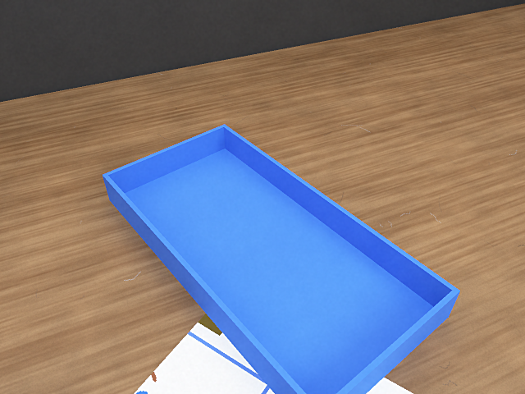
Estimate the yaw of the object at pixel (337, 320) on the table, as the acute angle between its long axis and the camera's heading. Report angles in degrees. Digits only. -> 39
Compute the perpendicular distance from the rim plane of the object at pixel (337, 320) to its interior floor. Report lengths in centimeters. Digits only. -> 2.4
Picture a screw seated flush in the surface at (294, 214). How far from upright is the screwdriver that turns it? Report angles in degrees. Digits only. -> 0
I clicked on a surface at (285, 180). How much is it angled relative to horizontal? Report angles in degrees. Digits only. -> 90
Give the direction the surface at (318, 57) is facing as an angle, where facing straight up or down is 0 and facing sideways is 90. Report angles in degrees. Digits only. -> 0
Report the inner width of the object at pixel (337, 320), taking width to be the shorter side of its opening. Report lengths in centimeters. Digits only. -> 11.4
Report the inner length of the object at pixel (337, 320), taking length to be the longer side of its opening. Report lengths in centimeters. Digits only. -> 24.0
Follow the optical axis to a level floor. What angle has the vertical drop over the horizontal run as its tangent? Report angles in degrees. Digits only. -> 41
